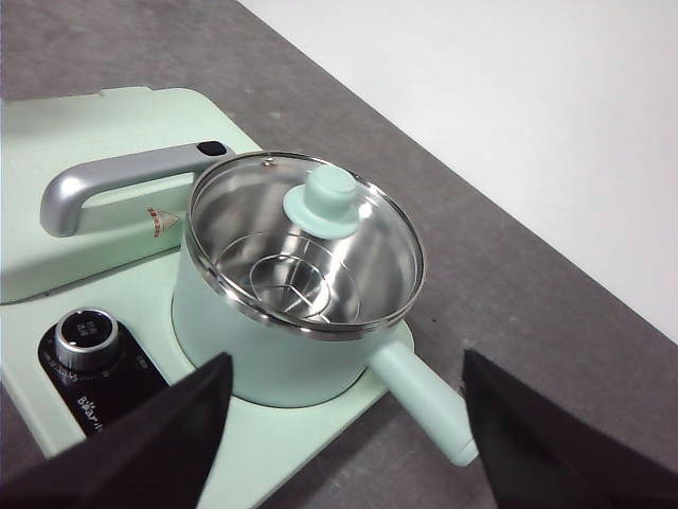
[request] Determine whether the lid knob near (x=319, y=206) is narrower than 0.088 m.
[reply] yes
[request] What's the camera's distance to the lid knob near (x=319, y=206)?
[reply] Roughly 28 cm from the viewpoint.
